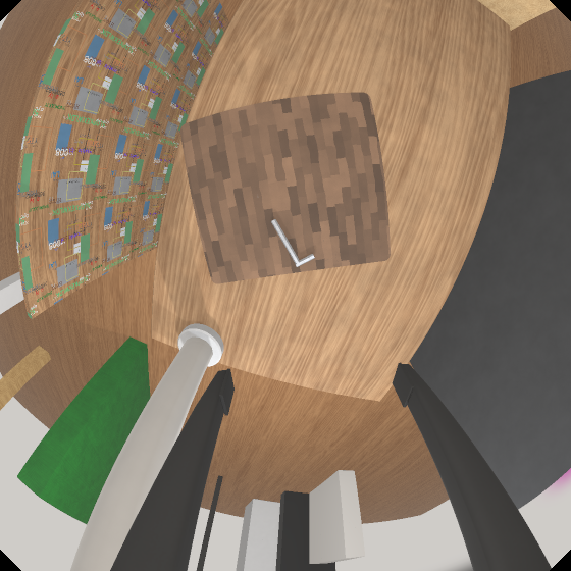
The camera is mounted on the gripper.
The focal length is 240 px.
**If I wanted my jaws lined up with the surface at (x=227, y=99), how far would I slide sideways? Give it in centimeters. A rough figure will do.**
Left 10 cm

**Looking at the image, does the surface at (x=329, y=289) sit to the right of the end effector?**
Yes

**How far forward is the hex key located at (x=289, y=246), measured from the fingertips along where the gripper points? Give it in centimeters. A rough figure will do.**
29 cm

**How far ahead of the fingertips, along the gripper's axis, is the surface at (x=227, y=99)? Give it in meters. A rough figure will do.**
0.30 m

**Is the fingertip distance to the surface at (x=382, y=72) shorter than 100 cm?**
Yes

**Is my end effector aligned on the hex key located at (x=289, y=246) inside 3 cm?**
Yes

